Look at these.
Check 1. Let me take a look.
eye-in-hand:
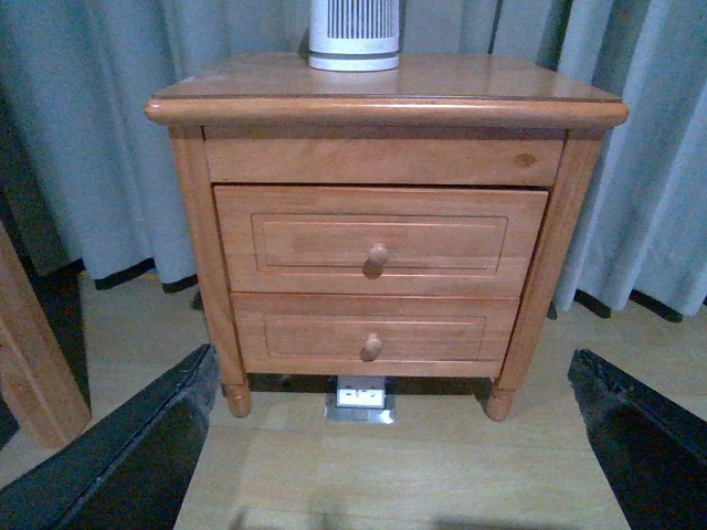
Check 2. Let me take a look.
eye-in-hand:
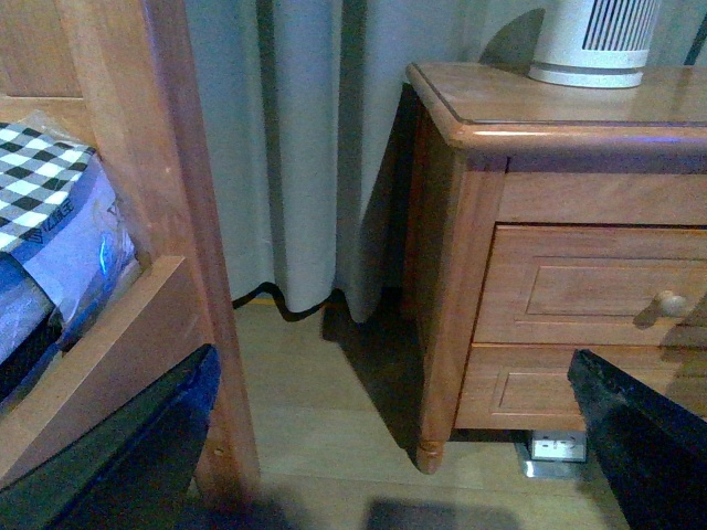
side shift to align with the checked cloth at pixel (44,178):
Left: 19.6cm.
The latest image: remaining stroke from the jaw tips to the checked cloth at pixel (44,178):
18.1cm.
